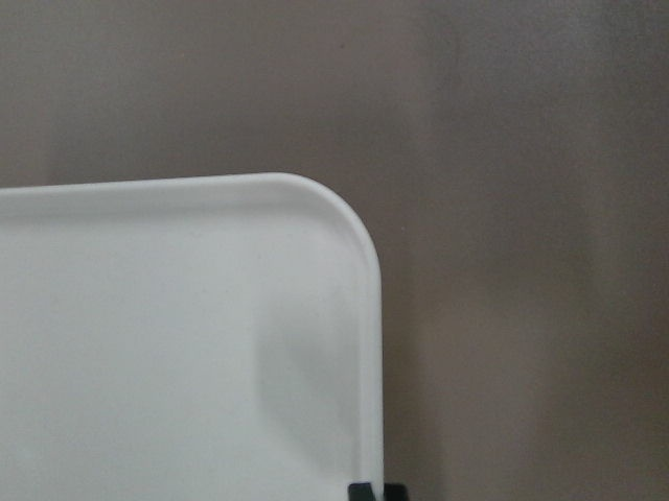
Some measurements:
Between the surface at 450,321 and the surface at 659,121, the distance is 143 millimeters.
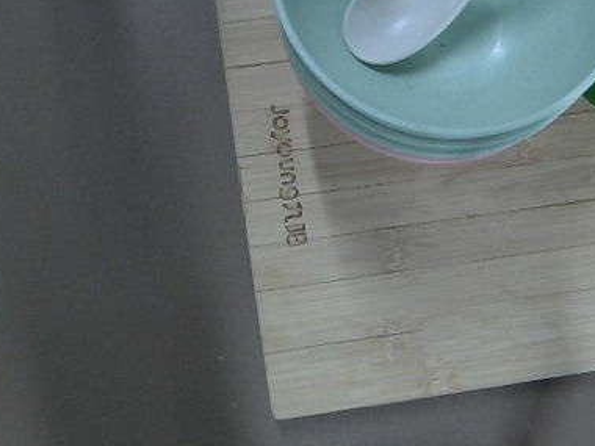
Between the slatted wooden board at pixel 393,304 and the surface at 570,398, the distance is 104 millimeters.
